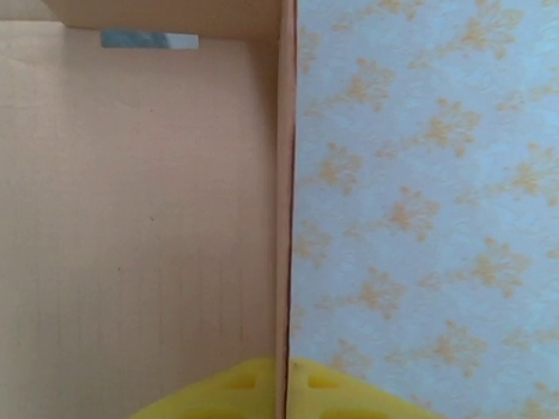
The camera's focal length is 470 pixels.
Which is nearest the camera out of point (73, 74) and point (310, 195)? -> Going with point (73, 74).
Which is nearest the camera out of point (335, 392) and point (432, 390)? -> Going with point (335, 392).
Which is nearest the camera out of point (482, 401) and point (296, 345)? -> Going with point (482, 401).
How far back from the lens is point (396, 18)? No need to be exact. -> 18 in from the camera.
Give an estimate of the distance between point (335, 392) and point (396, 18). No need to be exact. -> Just about 18 in.
